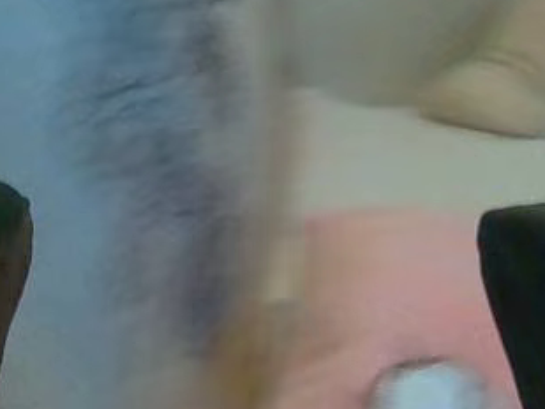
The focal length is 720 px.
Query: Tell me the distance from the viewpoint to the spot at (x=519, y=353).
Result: 9.7 cm.
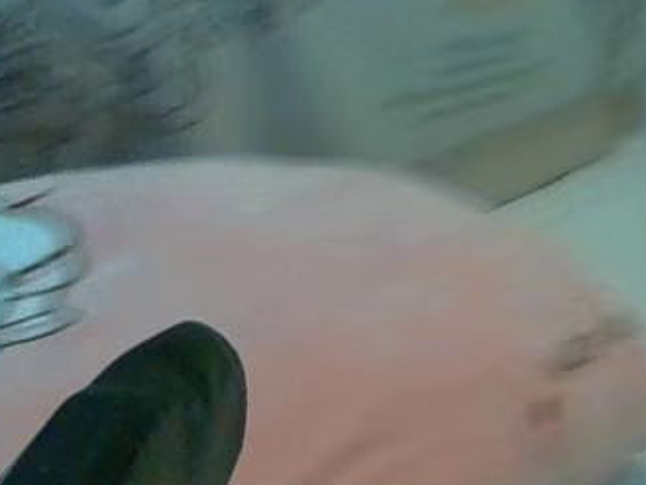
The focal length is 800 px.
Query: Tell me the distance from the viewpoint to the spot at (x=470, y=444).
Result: 28.1 cm.
